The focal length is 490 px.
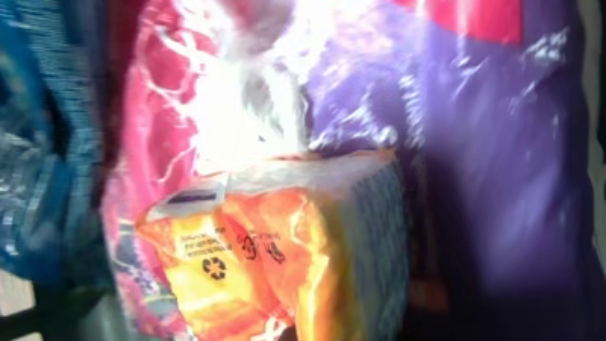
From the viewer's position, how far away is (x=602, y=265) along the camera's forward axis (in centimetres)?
8.1

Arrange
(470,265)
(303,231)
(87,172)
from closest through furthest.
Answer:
1. (303,231)
2. (470,265)
3. (87,172)

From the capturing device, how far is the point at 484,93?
0.08 metres

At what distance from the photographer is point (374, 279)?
0.07 meters

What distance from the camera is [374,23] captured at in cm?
8.6

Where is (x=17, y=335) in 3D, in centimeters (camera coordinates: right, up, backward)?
(-10.8, -6.3, -19.1)

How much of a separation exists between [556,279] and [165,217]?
67 mm

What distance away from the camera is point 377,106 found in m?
0.09

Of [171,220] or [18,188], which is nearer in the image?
[171,220]

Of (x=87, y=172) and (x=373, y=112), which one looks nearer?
(x=373, y=112)

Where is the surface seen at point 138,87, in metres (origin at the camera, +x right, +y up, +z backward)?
(-0.036, 0.018, -0.112)

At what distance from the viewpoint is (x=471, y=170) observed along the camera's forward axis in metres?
0.08

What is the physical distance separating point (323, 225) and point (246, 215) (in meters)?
0.01

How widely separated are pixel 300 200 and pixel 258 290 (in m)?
0.03

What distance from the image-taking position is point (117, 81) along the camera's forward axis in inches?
4.50

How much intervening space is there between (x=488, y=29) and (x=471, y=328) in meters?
0.05

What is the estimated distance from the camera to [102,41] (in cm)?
10.9

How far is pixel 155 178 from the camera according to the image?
11.7 cm

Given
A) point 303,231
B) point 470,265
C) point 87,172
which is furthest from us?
point 87,172

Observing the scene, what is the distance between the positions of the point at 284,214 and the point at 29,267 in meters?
0.13

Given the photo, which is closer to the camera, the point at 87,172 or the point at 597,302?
the point at 597,302

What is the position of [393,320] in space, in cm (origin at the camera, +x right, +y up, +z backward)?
(1.5, -2.5, -7.9)
